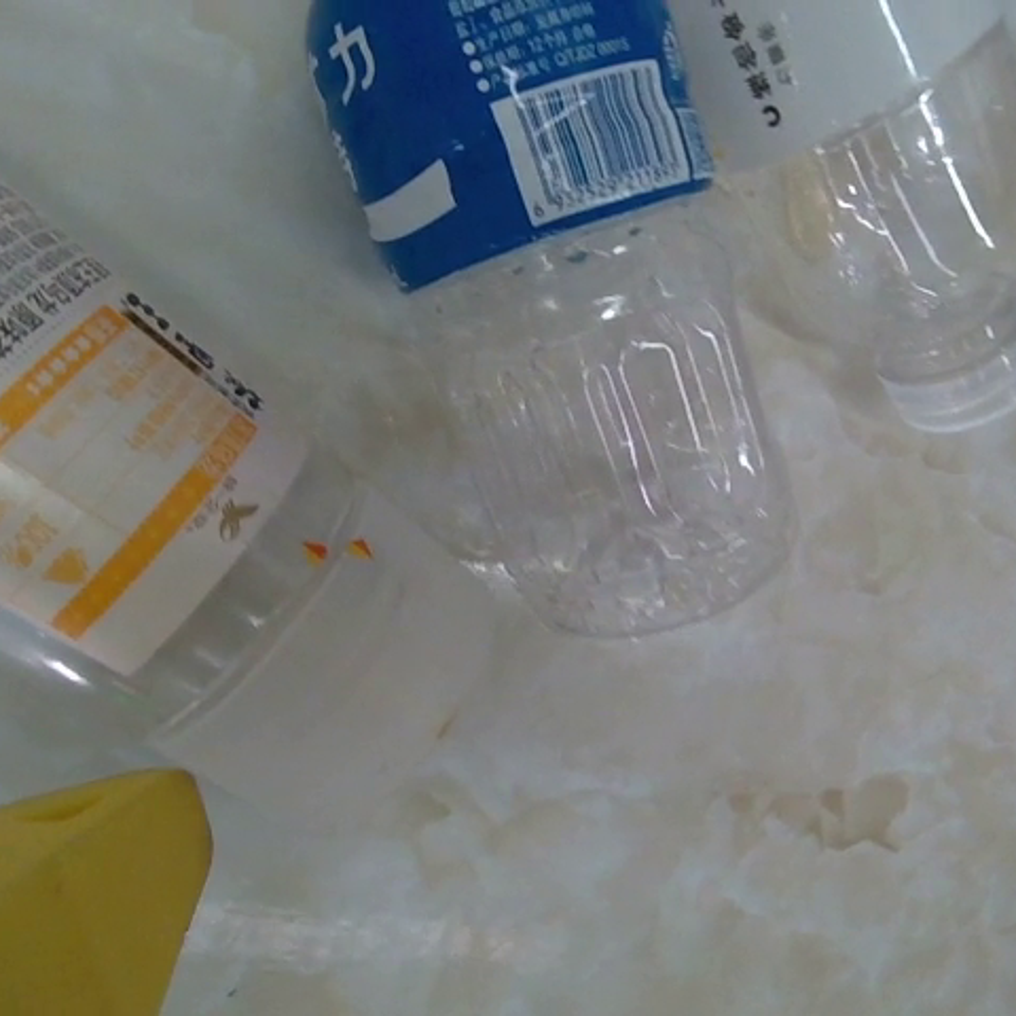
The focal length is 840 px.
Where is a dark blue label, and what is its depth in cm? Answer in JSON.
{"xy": [498, 125], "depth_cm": 12.4}
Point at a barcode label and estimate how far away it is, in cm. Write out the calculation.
Position in the image: (593, 138)
Endpoints: (574, 76), (611, 202)
Span in pixels = √((611 - 574)² + (202 - 76)²) = 131 px
True span ≈ 1.9 cm
Distance = focal length × true span / span in pixels = 840 × 1.9 / 131 = 12.2 cm
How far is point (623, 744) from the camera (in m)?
0.22
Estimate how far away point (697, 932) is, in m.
0.25
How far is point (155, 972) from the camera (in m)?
0.09
